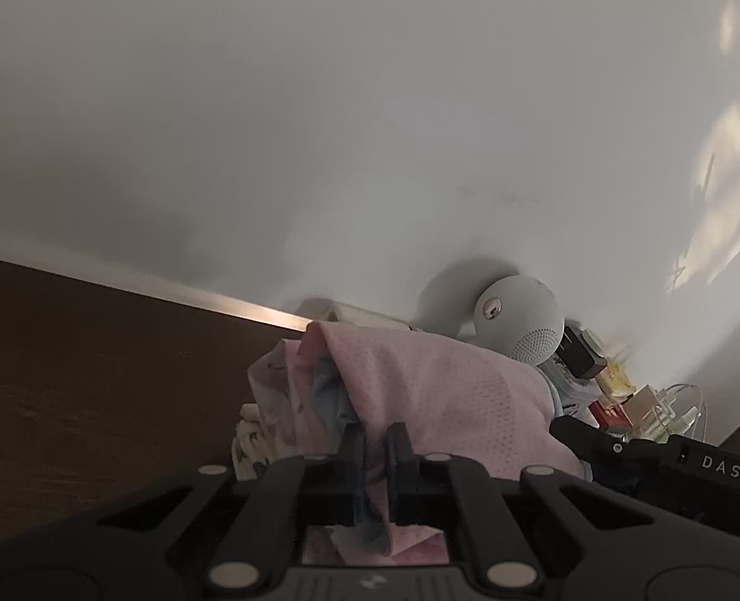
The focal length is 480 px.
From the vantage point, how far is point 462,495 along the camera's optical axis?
8.4 cm

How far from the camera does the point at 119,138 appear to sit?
0.754ft

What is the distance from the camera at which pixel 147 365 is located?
0.257 meters

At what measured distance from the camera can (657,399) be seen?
0.619 m

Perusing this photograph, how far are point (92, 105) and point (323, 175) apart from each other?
0.152 meters

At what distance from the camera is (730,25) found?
0.958 feet

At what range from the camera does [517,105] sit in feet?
1.006

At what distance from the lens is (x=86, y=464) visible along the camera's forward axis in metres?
0.189

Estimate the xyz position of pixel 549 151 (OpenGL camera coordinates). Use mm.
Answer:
(142, 120, -346)

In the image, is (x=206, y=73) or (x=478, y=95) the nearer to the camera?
(x=206, y=73)

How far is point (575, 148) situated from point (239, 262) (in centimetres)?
27.9

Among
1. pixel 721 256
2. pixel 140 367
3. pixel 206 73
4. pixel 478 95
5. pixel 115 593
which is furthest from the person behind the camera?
pixel 721 256

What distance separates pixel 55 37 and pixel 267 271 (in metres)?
0.219

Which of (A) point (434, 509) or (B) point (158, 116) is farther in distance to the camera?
(B) point (158, 116)

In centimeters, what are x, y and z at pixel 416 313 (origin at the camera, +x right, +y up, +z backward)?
(4.2, -1.1, -42.7)

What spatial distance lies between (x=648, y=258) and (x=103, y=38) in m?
0.575

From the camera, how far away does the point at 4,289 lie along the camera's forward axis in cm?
22.2

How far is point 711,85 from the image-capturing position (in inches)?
13.38

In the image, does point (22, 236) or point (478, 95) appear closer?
point (22, 236)

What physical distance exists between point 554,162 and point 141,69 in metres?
0.307

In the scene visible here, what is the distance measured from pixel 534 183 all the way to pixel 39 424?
37.9 cm

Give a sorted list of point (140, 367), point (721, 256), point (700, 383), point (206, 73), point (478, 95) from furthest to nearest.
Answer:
point (700, 383), point (721, 256), point (478, 95), point (140, 367), point (206, 73)

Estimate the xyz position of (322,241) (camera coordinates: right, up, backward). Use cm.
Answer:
(-3.4, 4.2, -33.8)
